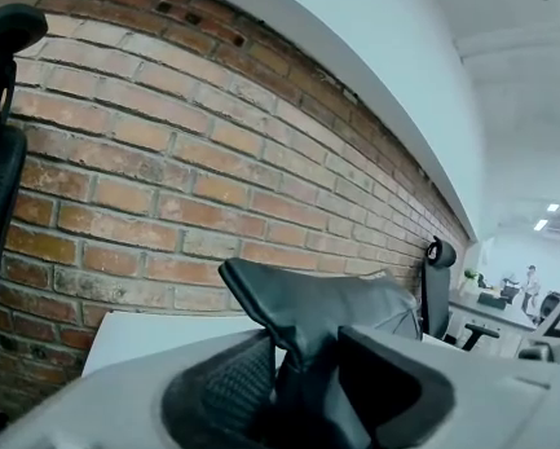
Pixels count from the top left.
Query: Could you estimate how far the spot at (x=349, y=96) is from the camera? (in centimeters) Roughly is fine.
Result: approximately 54 cm
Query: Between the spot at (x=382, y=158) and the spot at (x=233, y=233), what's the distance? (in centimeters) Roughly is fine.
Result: approximately 60 cm
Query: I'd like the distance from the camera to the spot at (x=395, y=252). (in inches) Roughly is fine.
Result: approximately 31 in
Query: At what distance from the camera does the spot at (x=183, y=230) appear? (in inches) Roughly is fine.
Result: approximately 15 in
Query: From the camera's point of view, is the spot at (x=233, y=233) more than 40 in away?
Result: no
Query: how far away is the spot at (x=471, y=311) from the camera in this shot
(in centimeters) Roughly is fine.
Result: approximately 95 cm
